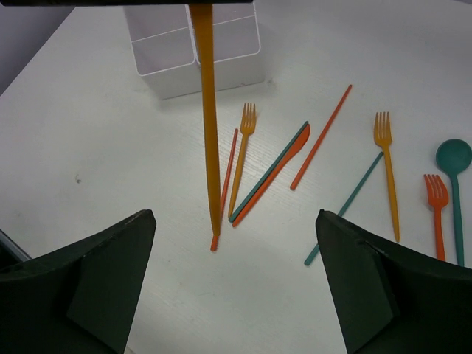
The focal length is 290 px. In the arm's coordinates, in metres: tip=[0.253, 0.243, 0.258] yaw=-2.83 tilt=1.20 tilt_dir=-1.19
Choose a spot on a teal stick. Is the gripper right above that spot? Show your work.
Teal stick: pixel (308, 261)
Where the gripper would land: (270, 253)
Error right in the image ~ 0.049 m
Error up in the image ~ -0.011 m
Image right, in the arm's axes = (cos(yaw), sin(yaw)) = (cos(-2.83), sin(-2.83)) = (-0.952, -0.307)
Image up, in the arm's axes = (-sin(yaw), cos(yaw)) = (0.307, -0.952)
Move = error right * image right + error up * image up = 0.049 * (-0.952, -0.307) + (-0.011) * (0.307, -0.952) = (-0.050, -0.005) m
New position = tip + move = (0.253, 0.243) + (-0.050, -0.005) = (0.203, 0.238) m
Distance to move = sqrt((-0.050)**2 + (-0.005)**2) = 0.050 m
Lined up (within 0.02 m)? 0.050 >= 0.02, so no
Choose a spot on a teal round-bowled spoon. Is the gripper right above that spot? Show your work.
Teal round-bowled spoon: pixel (454, 151)
Where the gripper would land: (270, 253)
Error right in the image ~ 0.244 m
Error up in the image ~ 0.123 m
Image right, in the arm's axes = (cos(yaw), sin(yaw)) = (cos(-2.83), sin(-2.83)) = (-0.952, -0.307)
Image up, in the arm's axes = (-sin(yaw), cos(yaw)) = (0.307, -0.952)
Move = error right * image right + error up * image up = 0.244 * (-0.952, -0.307) + 0.123 * (0.307, -0.952) = (-0.195, -0.192) m
New position = tip + move = (0.253, 0.243) + (-0.195, -0.192) = (0.058, 0.051) m
Distance to move = sqrt((-0.195)**2 + (-0.192)**2) = 0.274 m
Lined up (within 0.02 m)? 0.274 >= 0.02, so no
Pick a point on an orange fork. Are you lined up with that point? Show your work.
Orange fork: pixel (438, 195)
Where the gripper would land: (270, 253)
Error right in the image ~ 0.215 m
Error up in the image ~ 0.066 m
Image right, in the arm's axes = (cos(yaw), sin(yaw)) = (cos(-2.83), sin(-2.83)) = (-0.952, -0.307)
Image up, in the arm's axes = (-sin(yaw), cos(yaw)) = (0.307, -0.952)
Move = error right * image right + error up * image up = 0.215 * (-0.952, -0.307) + 0.066 * (0.307, -0.952) = (-0.184, -0.129) m
New position = tip + move = (0.253, 0.243) + (-0.184, -0.129) = (0.069, 0.114) m
Distance to move = sqrt((-0.184)**2 + (-0.129)**2) = 0.225 m
Lined up (within 0.02 m)? 0.225 >= 0.02, so no
